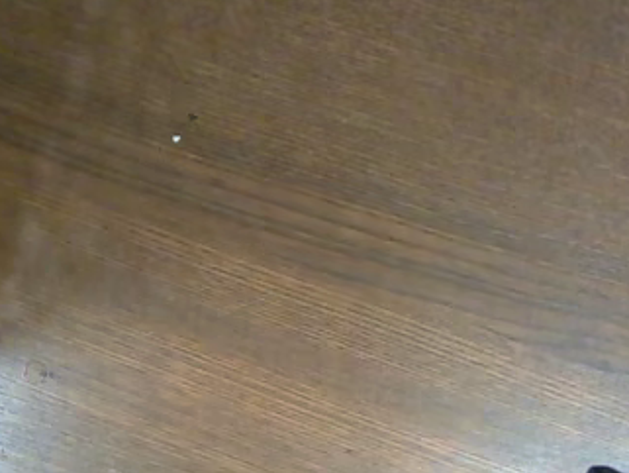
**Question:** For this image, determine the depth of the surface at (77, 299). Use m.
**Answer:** 0.283

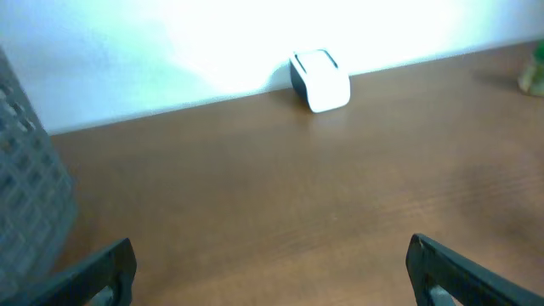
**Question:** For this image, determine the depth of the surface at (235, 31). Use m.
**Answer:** 0.561

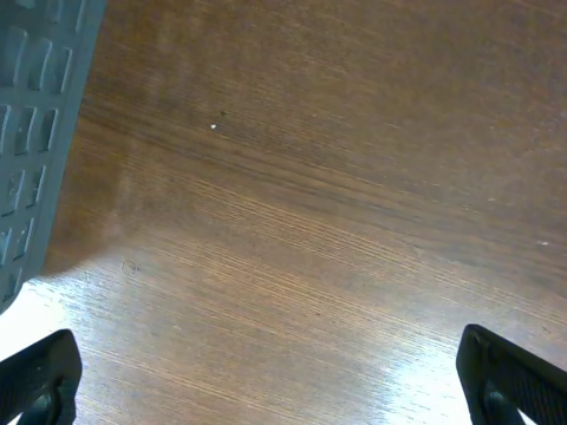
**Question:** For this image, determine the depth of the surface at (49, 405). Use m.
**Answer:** 0.084

